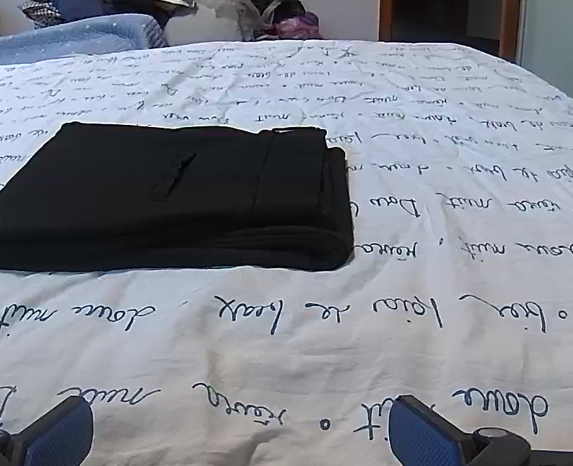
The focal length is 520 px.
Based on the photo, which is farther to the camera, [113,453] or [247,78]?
[247,78]

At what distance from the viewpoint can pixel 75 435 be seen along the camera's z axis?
0.107 metres

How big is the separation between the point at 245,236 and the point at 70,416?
21.7 centimetres

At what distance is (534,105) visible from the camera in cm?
59.0

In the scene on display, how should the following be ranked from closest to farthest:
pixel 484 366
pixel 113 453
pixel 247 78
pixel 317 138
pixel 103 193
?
1. pixel 113 453
2. pixel 484 366
3. pixel 103 193
4. pixel 317 138
5. pixel 247 78

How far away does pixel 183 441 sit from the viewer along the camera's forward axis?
187 mm

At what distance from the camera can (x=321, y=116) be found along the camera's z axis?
546 mm

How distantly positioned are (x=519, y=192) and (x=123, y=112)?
1.424 feet

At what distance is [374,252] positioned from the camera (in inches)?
12.58

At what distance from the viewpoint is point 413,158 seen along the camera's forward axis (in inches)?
17.73

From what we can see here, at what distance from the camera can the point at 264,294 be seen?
0.277 m

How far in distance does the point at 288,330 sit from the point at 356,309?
38 millimetres

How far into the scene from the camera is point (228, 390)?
0.218m

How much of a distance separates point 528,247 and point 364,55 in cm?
57.5

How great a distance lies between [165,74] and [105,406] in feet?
2.086

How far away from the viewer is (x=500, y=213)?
0.363 meters

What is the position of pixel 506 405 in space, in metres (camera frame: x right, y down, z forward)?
(0.097, 0.073, 0.205)

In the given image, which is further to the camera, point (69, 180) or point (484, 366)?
point (69, 180)

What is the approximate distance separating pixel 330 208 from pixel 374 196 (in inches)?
2.31

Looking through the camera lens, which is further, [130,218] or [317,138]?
[317,138]

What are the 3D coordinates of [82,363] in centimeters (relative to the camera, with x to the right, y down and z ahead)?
(-9.6, 6.1, 22.8)

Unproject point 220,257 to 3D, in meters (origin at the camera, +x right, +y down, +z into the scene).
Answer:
(-0.039, 0.014, 0.311)

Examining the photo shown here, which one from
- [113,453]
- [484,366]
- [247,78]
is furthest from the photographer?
[247,78]
